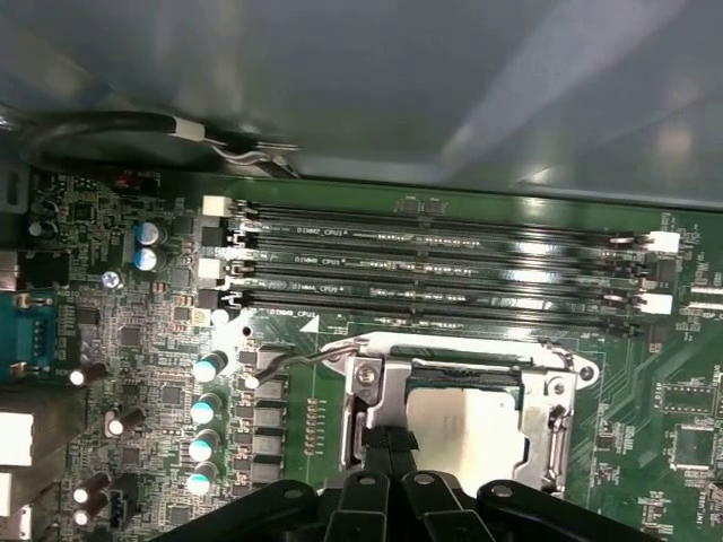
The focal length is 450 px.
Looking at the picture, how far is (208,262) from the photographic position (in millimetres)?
147

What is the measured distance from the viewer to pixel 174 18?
0.07 m

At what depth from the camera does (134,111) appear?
0.11 m

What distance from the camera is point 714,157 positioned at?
101 mm

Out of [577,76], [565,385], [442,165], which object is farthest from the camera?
[565,385]

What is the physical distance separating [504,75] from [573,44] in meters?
0.01

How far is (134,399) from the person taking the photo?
168mm

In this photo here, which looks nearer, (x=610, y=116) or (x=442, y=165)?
(x=610, y=116)

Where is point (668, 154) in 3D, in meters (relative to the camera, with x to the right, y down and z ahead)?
(0.071, -0.028, 0.101)

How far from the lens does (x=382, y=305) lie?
16.6cm

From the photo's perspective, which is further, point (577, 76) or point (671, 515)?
point (671, 515)

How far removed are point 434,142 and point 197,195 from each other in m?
0.09

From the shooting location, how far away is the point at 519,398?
16.3 cm

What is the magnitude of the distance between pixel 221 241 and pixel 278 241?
22 mm

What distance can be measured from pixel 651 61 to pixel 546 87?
1.6 centimetres

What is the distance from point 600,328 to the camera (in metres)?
0.17

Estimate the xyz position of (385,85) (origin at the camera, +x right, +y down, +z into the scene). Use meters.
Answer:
(0.005, -0.036, 0.083)

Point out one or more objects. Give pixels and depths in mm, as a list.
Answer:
- metal-framed socket (556,421): 164 mm
- cpu (465,427): 162 mm
